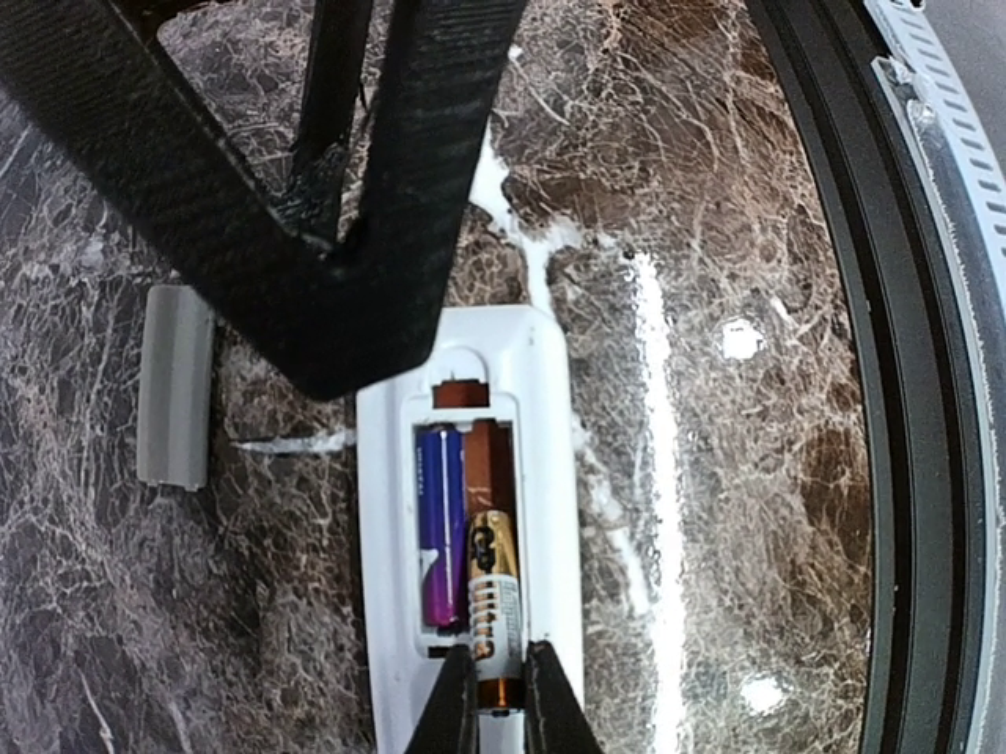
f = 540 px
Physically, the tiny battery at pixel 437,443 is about 0.043 m in length.
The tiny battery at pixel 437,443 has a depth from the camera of 0.114 m.
